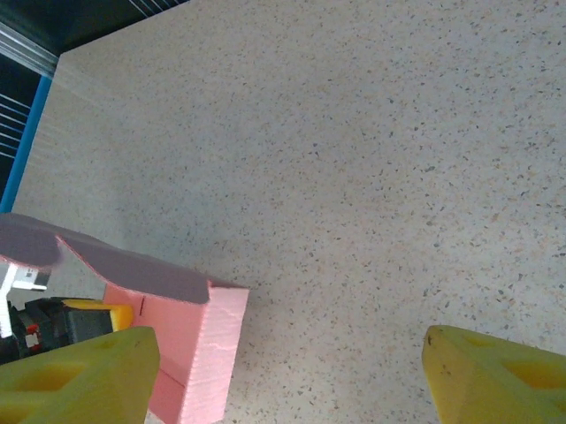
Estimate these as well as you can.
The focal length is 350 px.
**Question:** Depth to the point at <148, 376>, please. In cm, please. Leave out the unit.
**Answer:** 8.9

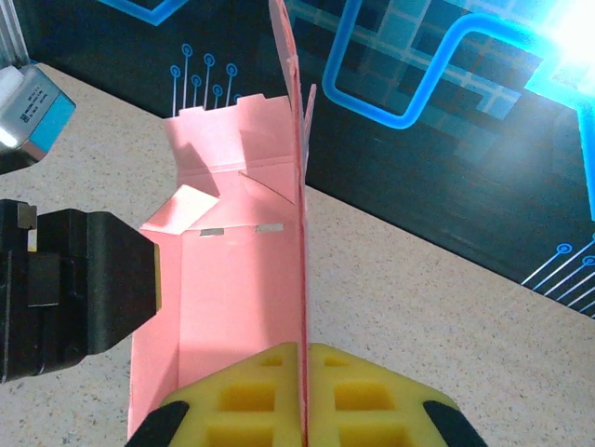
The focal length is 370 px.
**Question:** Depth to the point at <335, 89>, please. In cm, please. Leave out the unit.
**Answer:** 47.5

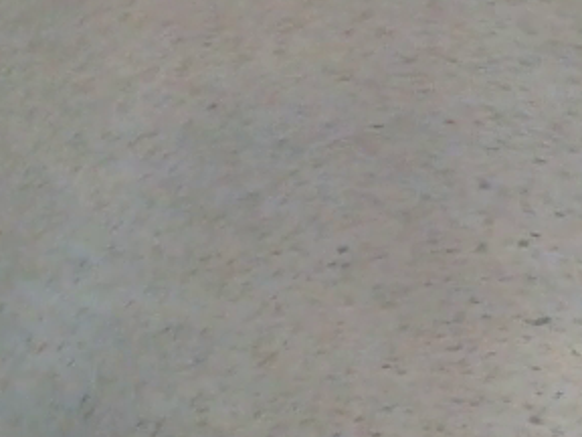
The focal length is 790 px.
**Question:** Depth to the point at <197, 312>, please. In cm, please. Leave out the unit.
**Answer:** 43.3

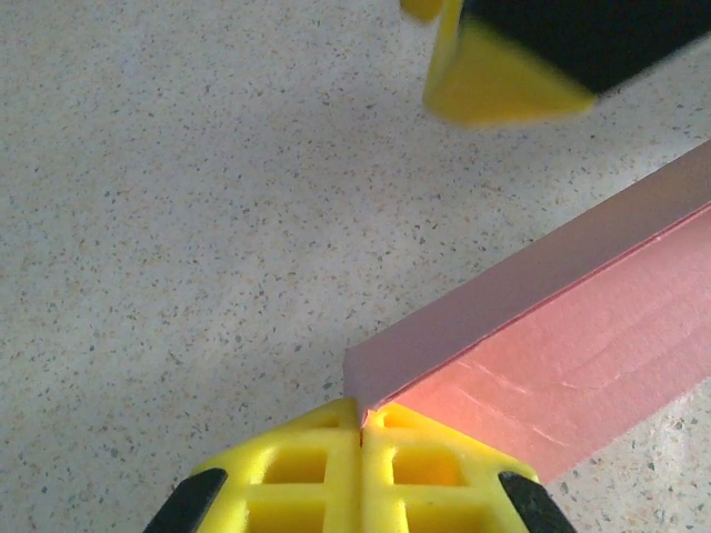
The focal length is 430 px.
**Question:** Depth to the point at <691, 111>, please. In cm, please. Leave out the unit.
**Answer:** 26.5

